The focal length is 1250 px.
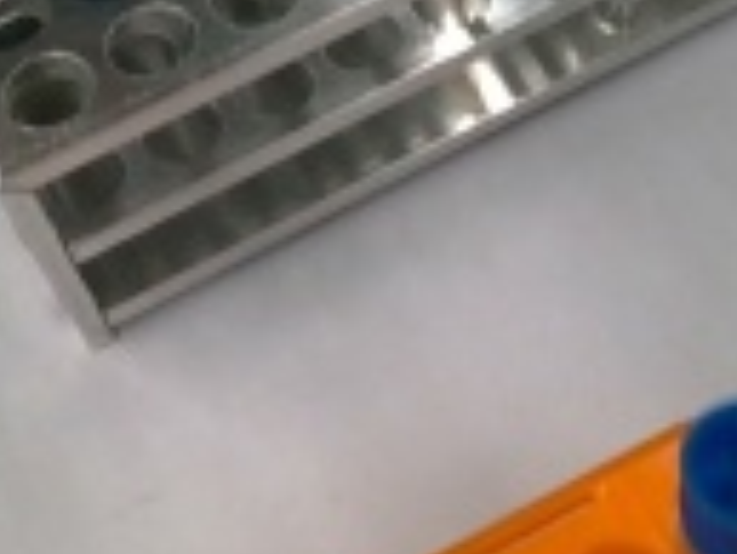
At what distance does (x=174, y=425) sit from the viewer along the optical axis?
11.33 inches

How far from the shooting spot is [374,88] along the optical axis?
279 millimetres

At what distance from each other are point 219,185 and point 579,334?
9.0 cm

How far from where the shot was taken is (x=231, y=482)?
0.279 meters

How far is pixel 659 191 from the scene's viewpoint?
1.015 feet

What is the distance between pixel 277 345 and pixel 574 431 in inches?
2.81

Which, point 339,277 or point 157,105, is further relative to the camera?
point 339,277

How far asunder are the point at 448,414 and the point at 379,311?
31 mm

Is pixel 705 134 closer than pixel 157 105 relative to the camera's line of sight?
No

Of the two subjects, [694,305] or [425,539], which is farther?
[694,305]

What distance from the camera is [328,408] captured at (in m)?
0.287

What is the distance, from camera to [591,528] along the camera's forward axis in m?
0.218

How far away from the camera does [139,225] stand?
0.885ft

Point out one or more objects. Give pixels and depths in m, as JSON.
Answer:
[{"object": "metal rack", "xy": [334, 128], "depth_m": 0.279}]

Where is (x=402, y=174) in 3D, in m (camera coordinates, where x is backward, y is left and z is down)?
(-0.309, -0.008, -0.025)

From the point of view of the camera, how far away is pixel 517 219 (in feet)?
1.013

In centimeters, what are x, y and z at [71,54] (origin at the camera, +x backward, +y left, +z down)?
(-24.9, 6.1, -4.5)

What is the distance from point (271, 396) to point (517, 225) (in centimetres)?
7.4
